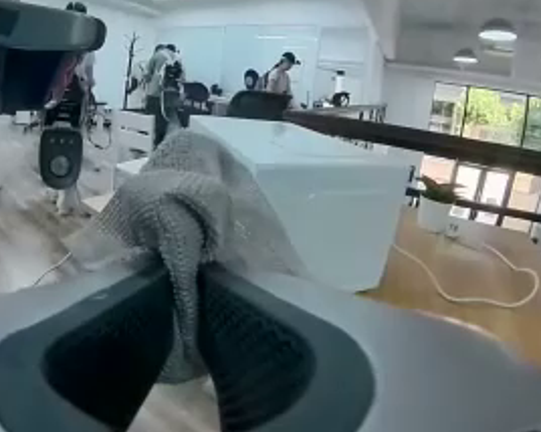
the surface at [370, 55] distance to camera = 4.8 metres
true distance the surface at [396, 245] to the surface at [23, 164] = 3.4 metres
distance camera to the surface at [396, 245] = 0.8 metres
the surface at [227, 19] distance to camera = 5.0 metres
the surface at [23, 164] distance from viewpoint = 2.6 metres
